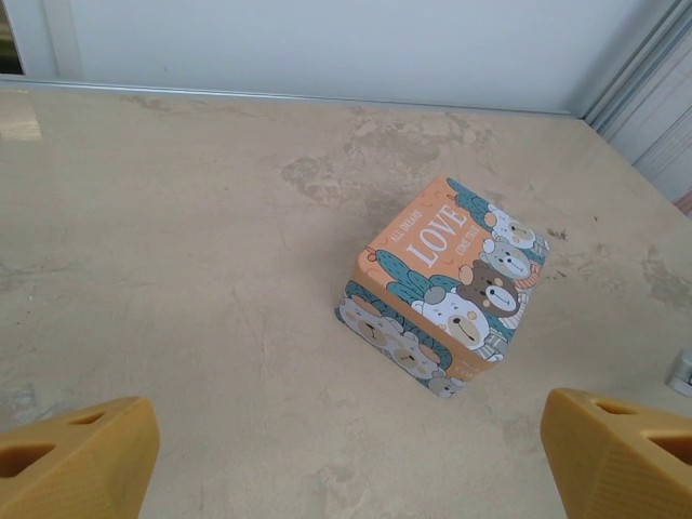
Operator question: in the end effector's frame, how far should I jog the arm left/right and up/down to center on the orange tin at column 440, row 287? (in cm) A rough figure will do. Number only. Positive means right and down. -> (+7, +9)
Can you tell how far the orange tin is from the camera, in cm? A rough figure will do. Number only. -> 33
